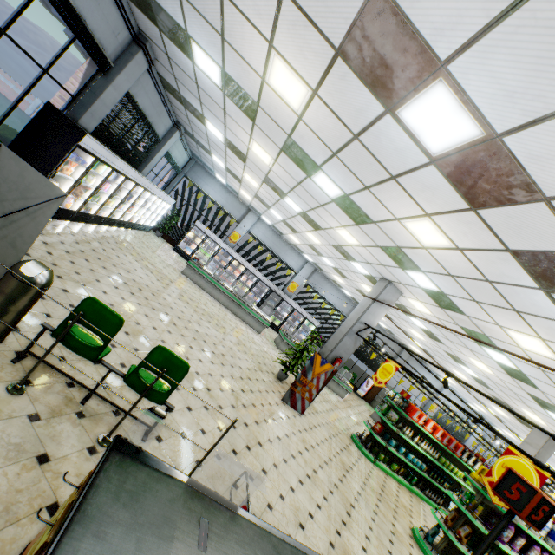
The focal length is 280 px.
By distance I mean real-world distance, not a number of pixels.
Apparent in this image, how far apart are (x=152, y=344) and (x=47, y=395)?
8.04ft

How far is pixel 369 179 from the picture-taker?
5.05m

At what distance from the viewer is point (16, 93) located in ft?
72.0

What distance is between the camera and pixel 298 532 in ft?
12.8

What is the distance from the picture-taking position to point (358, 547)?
4617mm

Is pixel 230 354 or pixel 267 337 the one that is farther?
pixel 267 337

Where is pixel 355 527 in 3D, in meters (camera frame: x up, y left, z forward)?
(-4.58, -1.44, 5.08)

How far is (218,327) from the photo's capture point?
9.66 metres

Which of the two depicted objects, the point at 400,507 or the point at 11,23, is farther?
the point at 400,507

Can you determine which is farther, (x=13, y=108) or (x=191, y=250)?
(x=191, y=250)

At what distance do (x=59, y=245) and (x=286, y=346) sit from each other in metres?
10.4

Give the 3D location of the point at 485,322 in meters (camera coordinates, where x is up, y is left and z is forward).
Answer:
(-1.08, -5.01, 6.69)

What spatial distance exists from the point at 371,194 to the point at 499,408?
1570 centimetres

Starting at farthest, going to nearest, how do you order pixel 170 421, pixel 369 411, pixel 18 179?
1. pixel 369 411
2. pixel 170 421
3. pixel 18 179

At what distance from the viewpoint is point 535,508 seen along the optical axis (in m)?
1.60

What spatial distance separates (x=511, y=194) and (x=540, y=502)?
118 inches

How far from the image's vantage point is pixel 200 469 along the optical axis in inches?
141

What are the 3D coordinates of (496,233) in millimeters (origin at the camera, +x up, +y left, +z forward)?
(616, -3082, 3906)

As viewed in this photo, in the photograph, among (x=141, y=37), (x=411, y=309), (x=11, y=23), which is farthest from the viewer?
(x=411, y=309)

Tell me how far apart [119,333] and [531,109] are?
6.07m

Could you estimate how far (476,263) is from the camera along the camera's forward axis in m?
4.86

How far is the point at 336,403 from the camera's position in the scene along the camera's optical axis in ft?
42.5

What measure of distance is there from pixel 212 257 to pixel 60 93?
10.7 metres
